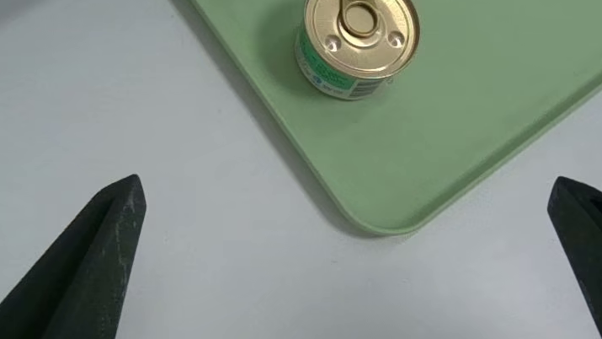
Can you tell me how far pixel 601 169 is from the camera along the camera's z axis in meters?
0.349

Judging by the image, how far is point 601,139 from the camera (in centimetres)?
35.6

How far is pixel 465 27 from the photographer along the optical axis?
1.168ft

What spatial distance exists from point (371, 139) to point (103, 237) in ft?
0.780

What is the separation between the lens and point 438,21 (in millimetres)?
353

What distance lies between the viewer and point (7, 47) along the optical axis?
29.8 centimetres

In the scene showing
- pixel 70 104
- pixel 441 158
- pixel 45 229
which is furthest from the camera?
pixel 441 158

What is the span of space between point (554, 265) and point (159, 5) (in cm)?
28.1

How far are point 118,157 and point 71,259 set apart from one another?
0.209 meters

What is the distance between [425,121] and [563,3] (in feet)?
0.461

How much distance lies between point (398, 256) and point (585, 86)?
0.178m

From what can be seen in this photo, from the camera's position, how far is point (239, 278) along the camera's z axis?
287 millimetres

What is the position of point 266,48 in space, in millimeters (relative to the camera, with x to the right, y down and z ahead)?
(-20, -70, 325)

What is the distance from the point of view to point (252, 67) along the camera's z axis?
0.319m

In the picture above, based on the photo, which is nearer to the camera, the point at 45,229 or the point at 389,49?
the point at 45,229

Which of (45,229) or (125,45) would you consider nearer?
(45,229)

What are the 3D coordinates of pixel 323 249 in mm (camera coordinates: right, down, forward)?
(13, 45, 300)

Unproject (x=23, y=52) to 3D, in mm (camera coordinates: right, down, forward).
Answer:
(-150, -63, 299)

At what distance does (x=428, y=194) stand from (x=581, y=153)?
11.3cm

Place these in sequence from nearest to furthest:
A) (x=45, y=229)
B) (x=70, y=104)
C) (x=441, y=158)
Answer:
(x=45, y=229) → (x=70, y=104) → (x=441, y=158)

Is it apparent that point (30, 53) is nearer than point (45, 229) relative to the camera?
No

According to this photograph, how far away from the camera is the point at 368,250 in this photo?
305 mm

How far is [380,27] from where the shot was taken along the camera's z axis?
0.997 ft
